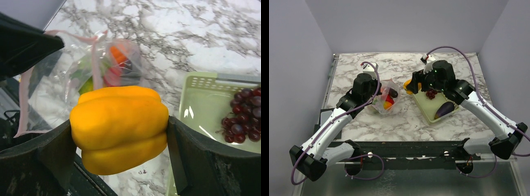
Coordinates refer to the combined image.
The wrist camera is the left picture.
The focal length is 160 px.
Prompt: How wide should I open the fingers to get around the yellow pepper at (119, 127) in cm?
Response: Best guess: 7.8 cm.

